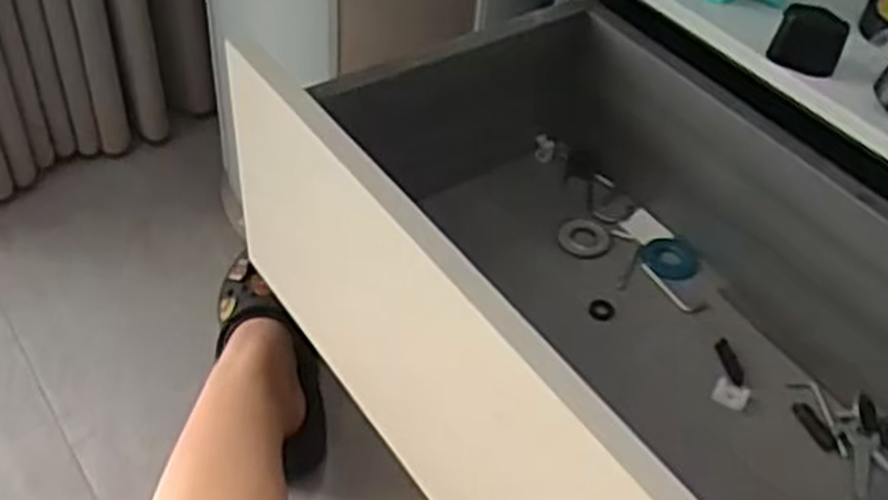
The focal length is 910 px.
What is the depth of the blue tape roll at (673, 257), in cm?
75.1
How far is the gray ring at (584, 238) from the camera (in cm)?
76.7
